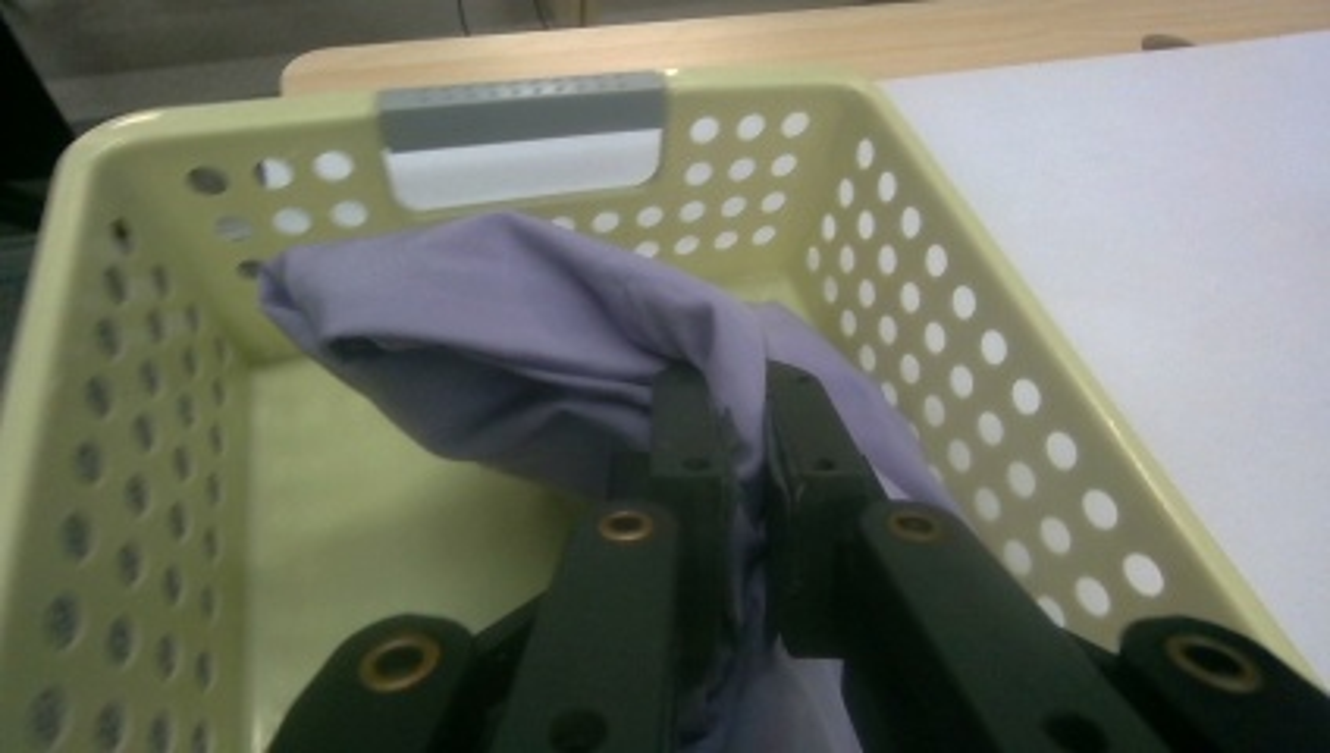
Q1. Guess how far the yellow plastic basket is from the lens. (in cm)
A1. ~16.4 cm

